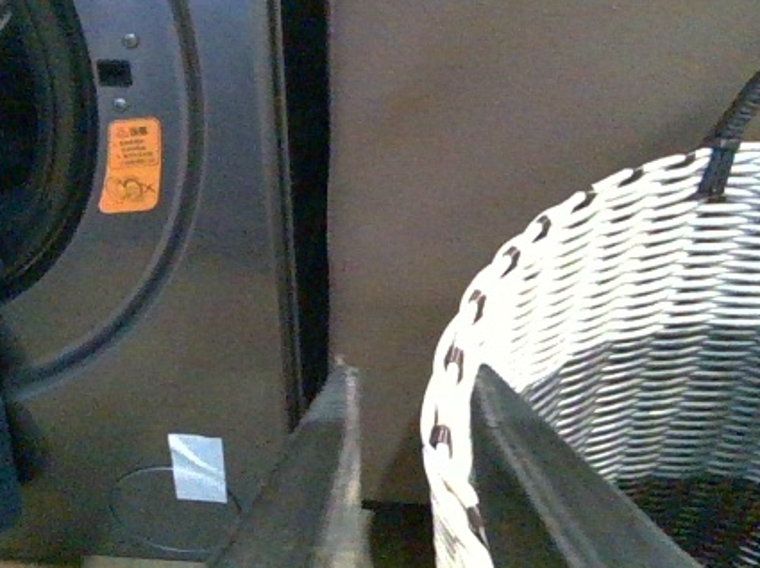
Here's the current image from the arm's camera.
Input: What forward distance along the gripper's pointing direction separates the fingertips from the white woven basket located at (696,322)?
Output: about 0.275 meters
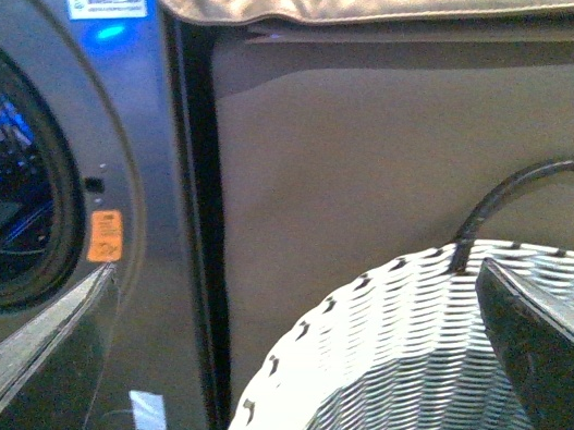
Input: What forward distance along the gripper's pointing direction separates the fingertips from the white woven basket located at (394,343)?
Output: about 0.181 meters
